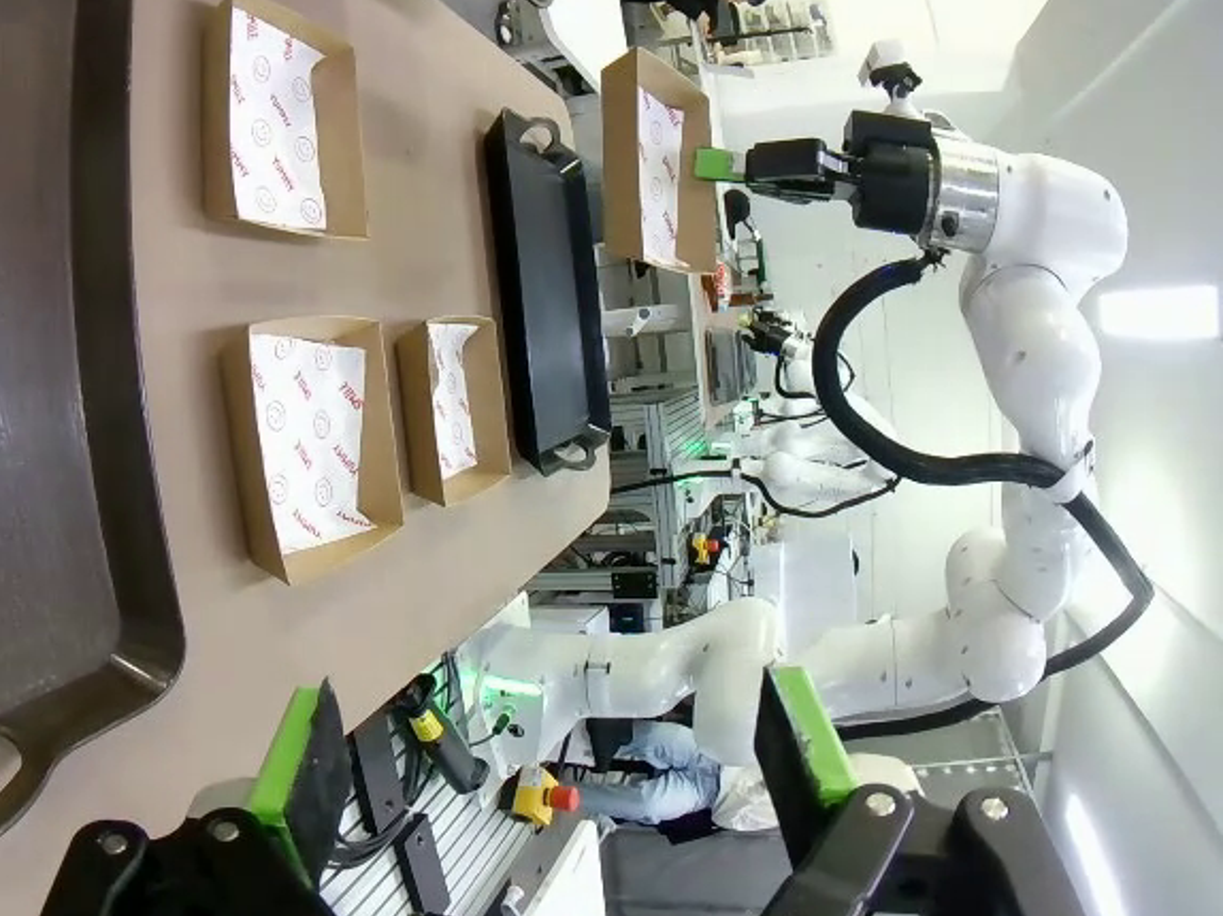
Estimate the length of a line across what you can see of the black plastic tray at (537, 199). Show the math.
Physical span ≈ 41.5 cm
Edges: (531, 119), (566, 467)
Span in the image = √((566 − 531)² + (467 − 119)²) = 350 px
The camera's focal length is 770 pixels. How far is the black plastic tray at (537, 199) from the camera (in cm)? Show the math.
Distance = focal length × physical span / span in the image = 770 × 41.5 / 350 = 91.3 cm
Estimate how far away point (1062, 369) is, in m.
0.462
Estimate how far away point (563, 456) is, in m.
0.888
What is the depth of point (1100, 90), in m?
2.592
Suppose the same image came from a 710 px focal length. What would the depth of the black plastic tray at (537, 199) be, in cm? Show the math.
Distance = focal length × physical span / span in the image = 710 × 41.5 / 350 = 84.2 cm
